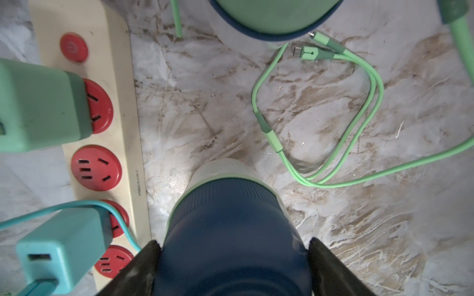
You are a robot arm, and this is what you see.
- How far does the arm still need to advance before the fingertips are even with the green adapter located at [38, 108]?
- 2.4 centimetres
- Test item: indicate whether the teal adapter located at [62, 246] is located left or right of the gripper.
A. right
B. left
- B. left
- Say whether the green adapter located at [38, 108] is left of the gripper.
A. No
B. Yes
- B. Yes
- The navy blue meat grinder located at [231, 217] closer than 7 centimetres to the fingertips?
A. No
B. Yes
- B. Yes
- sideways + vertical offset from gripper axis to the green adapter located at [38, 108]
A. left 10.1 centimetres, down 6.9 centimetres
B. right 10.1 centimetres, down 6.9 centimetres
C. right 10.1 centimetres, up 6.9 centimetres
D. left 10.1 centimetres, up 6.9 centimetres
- D. left 10.1 centimetres, up 6.9 centimetres
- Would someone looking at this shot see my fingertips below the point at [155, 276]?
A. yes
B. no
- B. no
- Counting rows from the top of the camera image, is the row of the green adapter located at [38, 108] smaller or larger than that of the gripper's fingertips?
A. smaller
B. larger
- A. smaller
